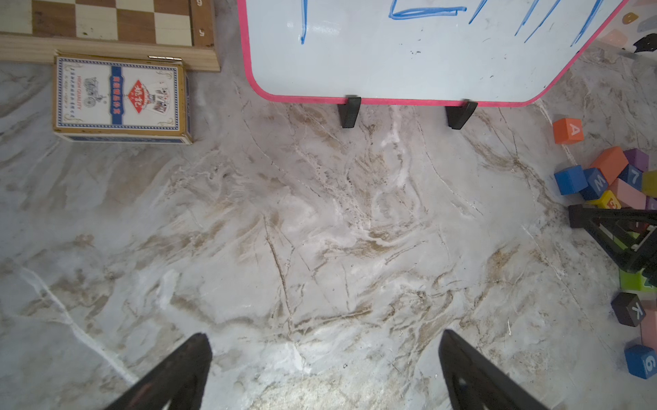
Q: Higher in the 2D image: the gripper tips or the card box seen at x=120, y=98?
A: The card box seen at x=120, y=98 is higher in the 2D image.
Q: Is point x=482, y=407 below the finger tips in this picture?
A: Yes.
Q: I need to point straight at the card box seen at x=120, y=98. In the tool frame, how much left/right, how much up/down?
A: Move 16.1 centimetres to the left and 8.2 centimetres up.
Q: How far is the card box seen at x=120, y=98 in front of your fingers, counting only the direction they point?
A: About 13.8 centimetres along the axis.
